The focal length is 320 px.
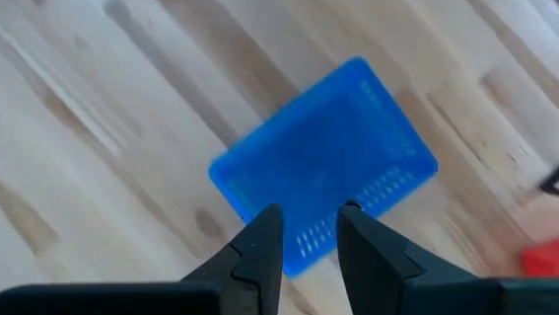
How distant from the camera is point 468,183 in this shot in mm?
315

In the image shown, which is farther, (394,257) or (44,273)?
(44,273)

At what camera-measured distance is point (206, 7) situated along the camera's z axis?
30.6 centimetres

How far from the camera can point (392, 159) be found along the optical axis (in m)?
0.310

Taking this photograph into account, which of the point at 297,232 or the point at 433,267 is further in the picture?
the point at 297,232

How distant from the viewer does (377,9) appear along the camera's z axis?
308mm

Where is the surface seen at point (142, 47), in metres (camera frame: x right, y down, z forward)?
(-0.131, -0.105, 0.307)

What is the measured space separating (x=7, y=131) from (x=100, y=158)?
3.69 inches

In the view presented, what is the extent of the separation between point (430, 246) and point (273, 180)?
17.0cm

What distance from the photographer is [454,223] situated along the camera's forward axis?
0.317 m

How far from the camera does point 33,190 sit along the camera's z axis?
310 mm

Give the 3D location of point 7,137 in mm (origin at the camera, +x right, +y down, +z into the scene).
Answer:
(-265, -19, 308)

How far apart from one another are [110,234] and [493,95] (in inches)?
15.72

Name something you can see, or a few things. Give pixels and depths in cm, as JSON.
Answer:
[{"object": "blue basket", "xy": [326, 160], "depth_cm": 31.1}]

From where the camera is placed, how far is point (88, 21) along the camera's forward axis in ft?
1.002

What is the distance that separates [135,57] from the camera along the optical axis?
0.307m

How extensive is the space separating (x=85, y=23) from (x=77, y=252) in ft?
0.730
